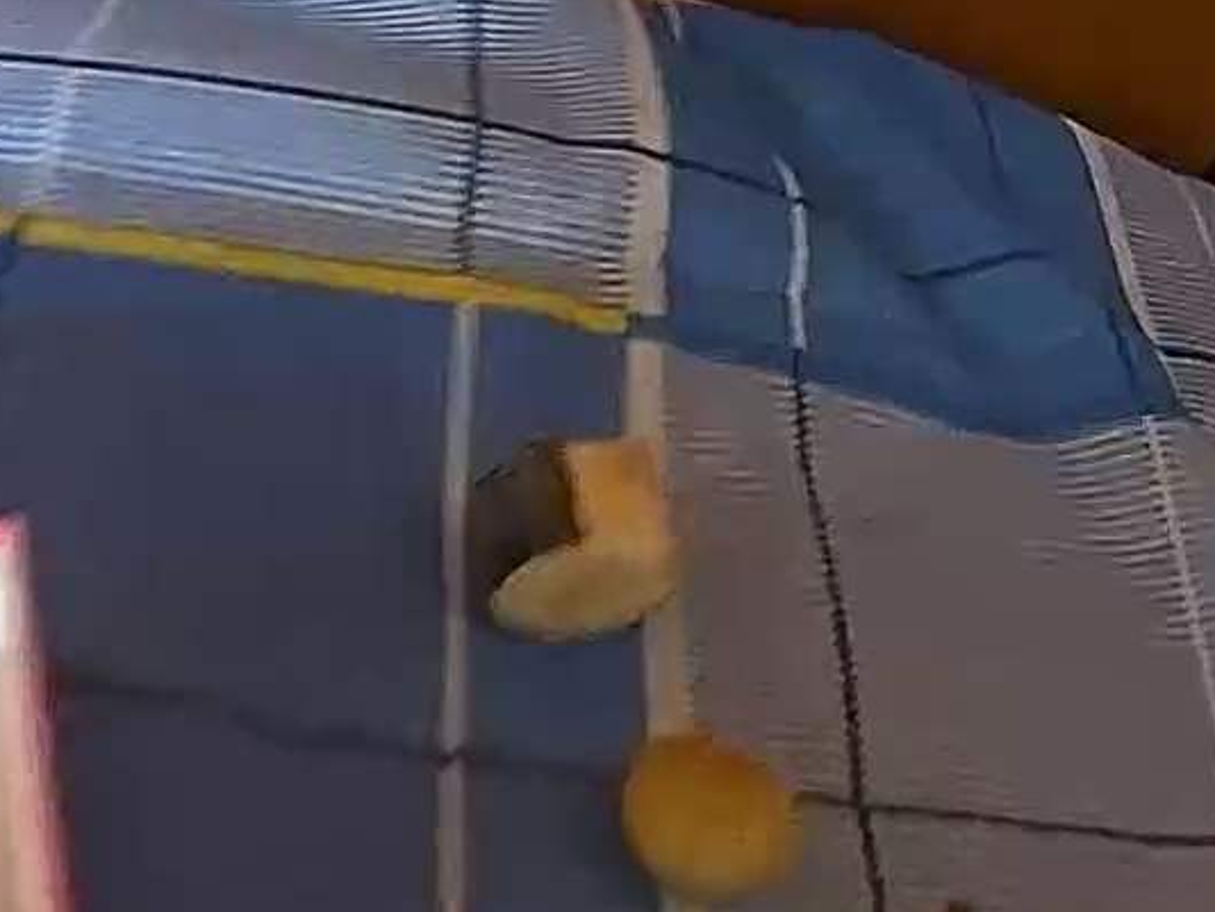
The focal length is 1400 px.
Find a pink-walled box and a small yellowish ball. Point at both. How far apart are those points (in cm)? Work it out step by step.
Pink-walled box: pixel (17, 678), depth ≈ 18.3 cm
Small yellowish ball: pixel (704, 815), depth ≈ 22.0 cm
Gap in the image plane ≈ 10.1 cm
Depth gap = 22.0 − 18.3 = 3.7 cm
Total distance = √(gap in the image plane² + depth gap²) = √(10.1² + 3.7²) = 10.8 cm
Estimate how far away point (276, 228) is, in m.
0.286
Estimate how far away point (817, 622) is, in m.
0.269
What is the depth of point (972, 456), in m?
0.310
